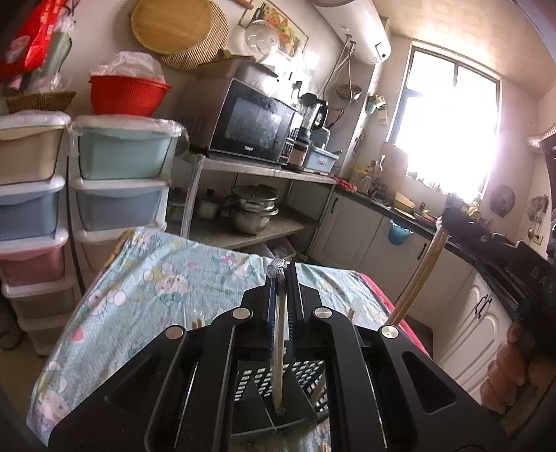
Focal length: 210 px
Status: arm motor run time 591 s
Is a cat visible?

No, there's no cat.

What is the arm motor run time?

The arm motor run time is 591 s.

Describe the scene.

A dark robot gripper is over a black, divided holder with sticks in it, on a surface covered in printed cloth. Behind it are stacked plastic bins, a shelf with a microwave and pots, and a kitchen counter with cabinets by a bright window. Another robot arm reaches in from the right, near a wooden stick.

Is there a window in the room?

Yes, on the right.

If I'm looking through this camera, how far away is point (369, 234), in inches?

57.2 inches

